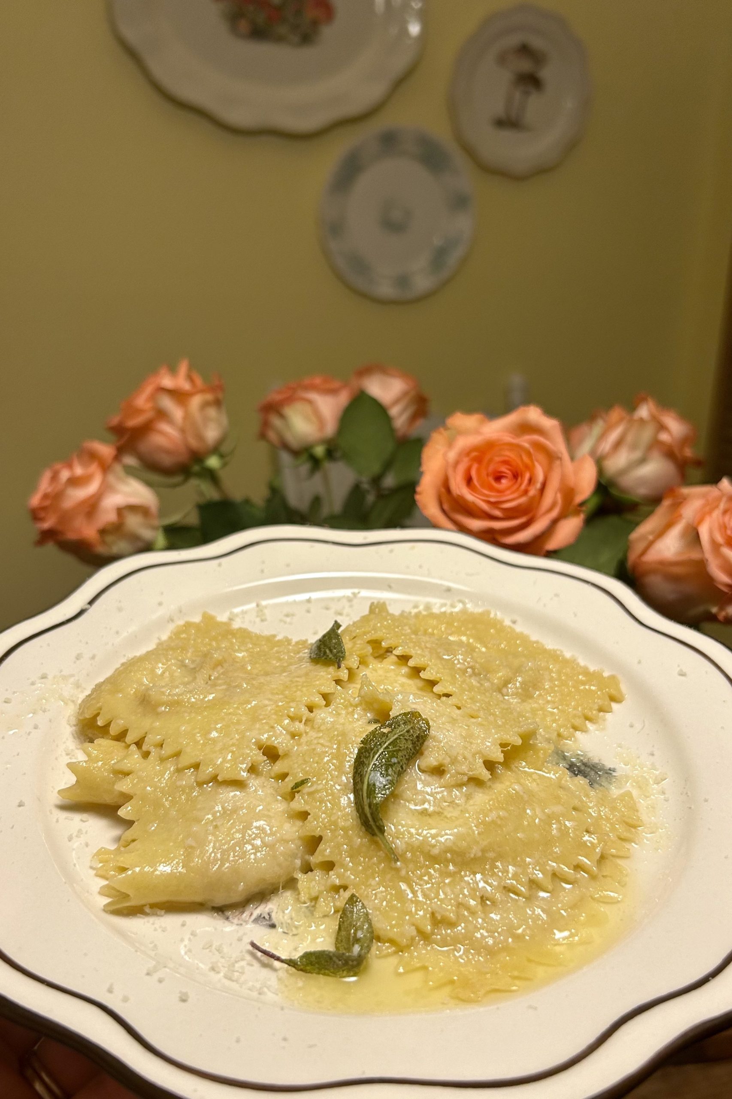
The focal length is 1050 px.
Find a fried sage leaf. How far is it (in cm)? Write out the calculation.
Pixel: (385, 767)
Edge pixels: (365, 827), (408, 710)
Size in pixels = √((408 - 365)² + (827 - 710)²) = 125 px
Real size ≈ 4.4 cm
Depth = focal length × real size / size in pixels = 1050 × 4.4 / 125 = 37.0 cm
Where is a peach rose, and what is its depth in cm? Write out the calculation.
Pixel: (507, 481)
Edge pixels: (423, 459), (584, 499)
Size in pixels = √((584 - 423)² + (499 - 459)²) = 166 px
Real size ≈ 7.7 cm
Depth = focal length × real size / size in pixels = 1050 × 7.7 / 166 = 48.7 cm
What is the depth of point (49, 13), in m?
0.678
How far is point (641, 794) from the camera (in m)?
0.397
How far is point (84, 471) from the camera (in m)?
0.492
